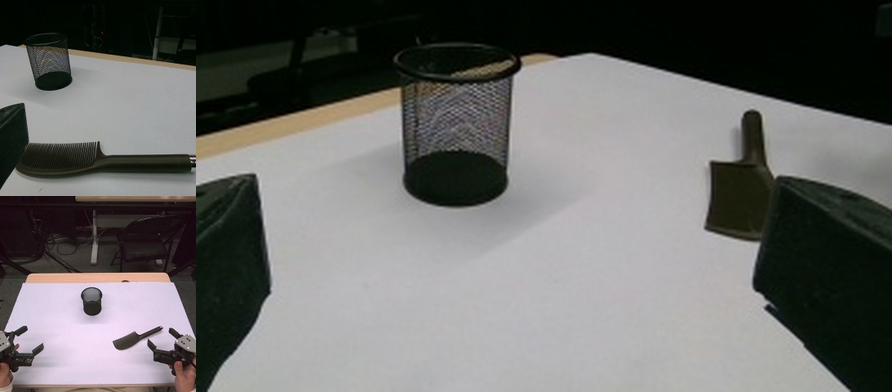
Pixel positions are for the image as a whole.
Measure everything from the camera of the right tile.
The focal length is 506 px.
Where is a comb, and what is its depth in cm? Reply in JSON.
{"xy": [740, 180], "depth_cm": 40.6}
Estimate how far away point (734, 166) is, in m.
0.425
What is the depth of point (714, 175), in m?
0.415
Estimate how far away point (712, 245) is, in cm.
34.1
